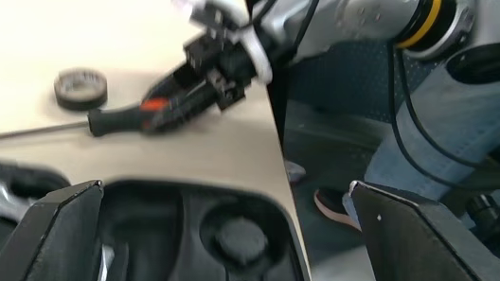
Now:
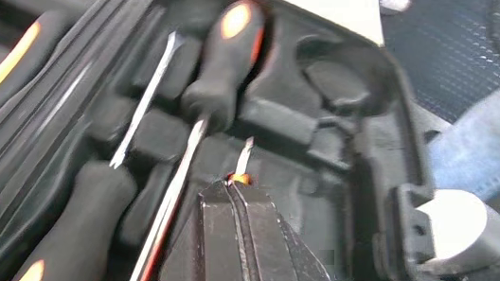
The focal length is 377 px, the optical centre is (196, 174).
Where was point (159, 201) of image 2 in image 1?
out of view
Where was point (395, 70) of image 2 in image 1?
[284, 214]
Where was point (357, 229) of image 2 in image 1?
out of view
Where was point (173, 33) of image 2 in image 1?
[105, 247]
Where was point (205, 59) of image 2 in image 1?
[131, 267]
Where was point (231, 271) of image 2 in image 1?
out of view
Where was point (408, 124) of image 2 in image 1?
[299, 265]
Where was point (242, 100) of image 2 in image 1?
out of view
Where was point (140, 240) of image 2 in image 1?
out of view
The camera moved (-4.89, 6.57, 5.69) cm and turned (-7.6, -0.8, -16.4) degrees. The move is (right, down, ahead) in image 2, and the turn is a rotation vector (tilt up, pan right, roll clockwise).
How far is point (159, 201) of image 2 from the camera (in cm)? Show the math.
Same point in image 1: out of view, so can't triangulate
Estimated depth ~ 12.3 cm
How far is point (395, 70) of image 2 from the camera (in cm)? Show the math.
Same point in image 1: (284, 214)
Lens distortion: small
Without the rotation = (284, 214) rotated by (7.6, 0.8, 16.4) degrees = (281, 188)
Parallax in y = 188 - 70 = 118 px
Pixels from centre = 188 - 174 = 14 px
Depth = (focal length * move down - pixels from centre * move ahead) / parallax = (377 * 6.57 - 14 * 5.69) / 118 = (2476.89 - 79.66) / 118 = 2397.23 / 118 = 20.3 cm
